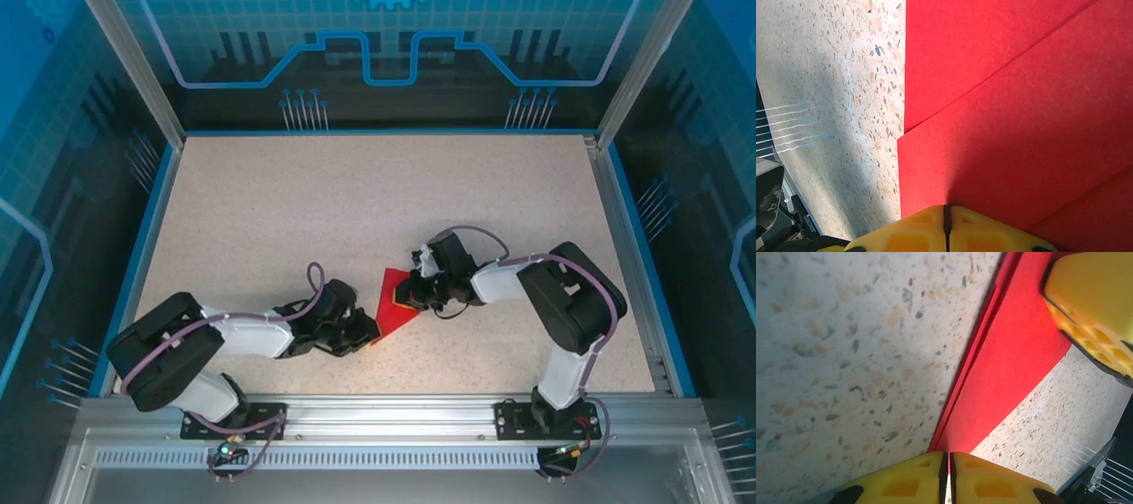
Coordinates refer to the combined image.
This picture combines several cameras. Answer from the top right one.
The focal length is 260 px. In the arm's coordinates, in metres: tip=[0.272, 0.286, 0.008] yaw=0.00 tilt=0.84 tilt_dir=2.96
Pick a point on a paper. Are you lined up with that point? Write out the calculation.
Paper: pixel (1029, 94)
Going straight down, the gripper lands at: (953, 215)
Gap right in the picture ~ 0.027 m
Gap up in the picture ~ 0.050 m
Picture right, in the arm's axes = (cos(yaw), sin(yaw)) = (cos(0.00), sin(0.00)) = (1.000, 0.000)
Picture up, in the arm's axes = (-sin(yaw), cos(yaw)) = (0.000, 1.000)
Move = gap right * picture right + gap up * picture up = 0.027 * (1.000, 0.000) + 0.050 * (0.000, 1.000) = (0.027, 0.050) m
New position = tip + move = (0.272, 0.286) + (0.027, 0.050) = (0.299, 0.336) m
Length of the move = sqrt(0.027**2 + 0.050**2) = 0.057 m
Lined up (within 0.02 m)? 0.057 >= 0.02, so no
